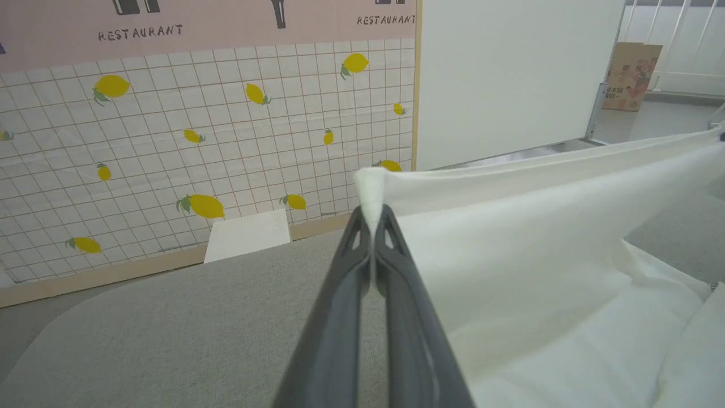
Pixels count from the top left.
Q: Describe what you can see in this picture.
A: Your gripper is holding up part of a white cloth over a grey surface, with a lemon-patterned grid panel and a plain white panel behind it and a cardboard box in the background.
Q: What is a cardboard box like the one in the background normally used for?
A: It is normally used for storing or shipping things.
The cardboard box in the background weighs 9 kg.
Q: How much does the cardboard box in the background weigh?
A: The cardboard box weighs 9 kg.
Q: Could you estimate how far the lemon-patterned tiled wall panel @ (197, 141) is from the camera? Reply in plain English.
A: The lemon-patterned tiled wall panel @ (197, 141) appears at a camera distance of 0.738m.
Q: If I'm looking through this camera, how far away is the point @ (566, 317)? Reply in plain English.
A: Seen from the camera, the point @ (566, 317) lies at a depth of 0.263m.
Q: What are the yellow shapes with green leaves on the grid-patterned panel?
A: Printed lemons
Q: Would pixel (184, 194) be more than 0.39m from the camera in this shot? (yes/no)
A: Yes.
